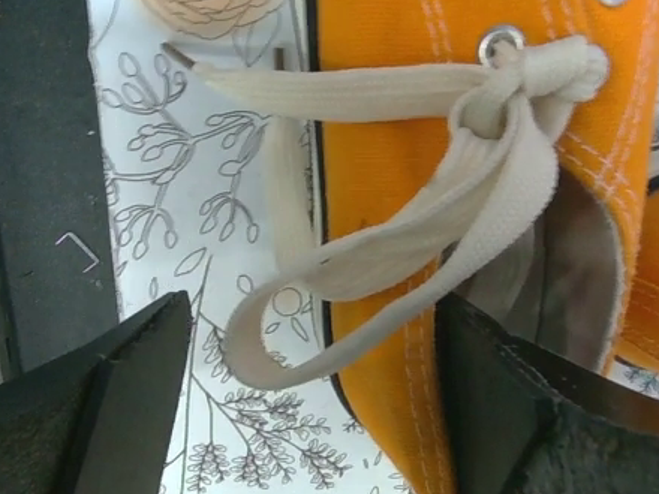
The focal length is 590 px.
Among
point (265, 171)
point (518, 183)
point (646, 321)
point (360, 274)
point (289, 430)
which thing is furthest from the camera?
point (289, 430)

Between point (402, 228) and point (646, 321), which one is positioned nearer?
point (402, 228)

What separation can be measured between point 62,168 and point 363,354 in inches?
4.02

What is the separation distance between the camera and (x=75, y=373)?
0.291ft

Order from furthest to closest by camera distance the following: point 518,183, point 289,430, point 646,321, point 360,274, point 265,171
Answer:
point 289,430 → point 265,171 → point 646,321 → point 360,274 → point 518,183

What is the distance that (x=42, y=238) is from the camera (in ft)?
0.548

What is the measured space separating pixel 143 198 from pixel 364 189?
70mm

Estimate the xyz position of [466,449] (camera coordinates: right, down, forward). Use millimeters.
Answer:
(27, 39, 116)

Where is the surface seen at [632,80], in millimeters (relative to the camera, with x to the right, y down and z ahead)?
(55, -30, 106)

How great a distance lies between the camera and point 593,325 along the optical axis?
0.412 ft

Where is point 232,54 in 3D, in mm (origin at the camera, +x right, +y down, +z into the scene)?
(-25, -50, 151)

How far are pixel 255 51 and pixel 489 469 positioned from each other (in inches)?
4.42

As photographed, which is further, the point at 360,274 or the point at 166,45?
the point at 166,45

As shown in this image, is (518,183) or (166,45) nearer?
(518,183)

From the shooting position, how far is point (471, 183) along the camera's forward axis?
10.0 cm

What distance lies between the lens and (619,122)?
107mm

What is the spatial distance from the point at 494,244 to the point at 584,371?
24mm

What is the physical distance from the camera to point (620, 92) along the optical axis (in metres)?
0.106

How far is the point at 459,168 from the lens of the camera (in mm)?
103

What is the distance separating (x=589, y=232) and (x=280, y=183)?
8.1cm

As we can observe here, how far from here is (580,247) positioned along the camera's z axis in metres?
0.121

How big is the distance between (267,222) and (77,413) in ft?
0.309

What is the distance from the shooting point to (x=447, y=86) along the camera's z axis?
108mm
